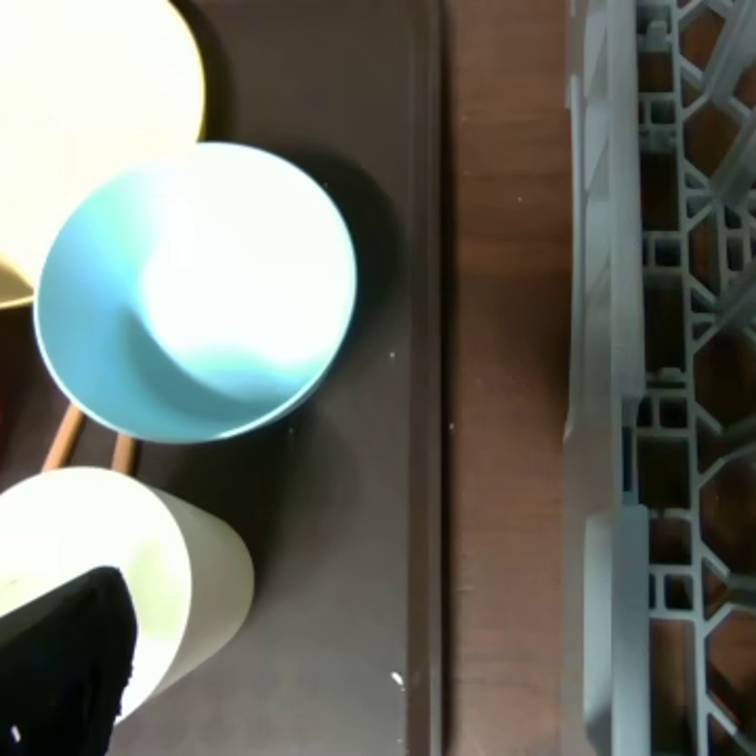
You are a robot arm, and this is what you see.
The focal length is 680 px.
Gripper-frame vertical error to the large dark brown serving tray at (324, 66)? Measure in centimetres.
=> It's 7.1 centimetres up.
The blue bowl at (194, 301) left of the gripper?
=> yes
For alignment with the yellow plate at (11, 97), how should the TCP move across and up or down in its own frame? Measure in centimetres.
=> You'd move 22.3 centimetres to the left and 5.7 centimetres up.
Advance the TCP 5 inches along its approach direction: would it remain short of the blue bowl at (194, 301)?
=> yes
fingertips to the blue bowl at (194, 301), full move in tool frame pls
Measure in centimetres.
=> The fingertips will meet the blue bowl at (194, 301) after a gripper-frame move of 11.3 centimetres to the left, 2.1 centimetres down and 20.5 centimetres forward.
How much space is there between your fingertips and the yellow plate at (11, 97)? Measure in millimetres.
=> That's about 370 millimetres.
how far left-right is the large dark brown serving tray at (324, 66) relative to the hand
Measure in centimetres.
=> Probably 6.6 centimetres to the left.
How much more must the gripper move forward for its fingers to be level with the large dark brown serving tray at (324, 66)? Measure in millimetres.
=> About 289 millimetres along the axis.
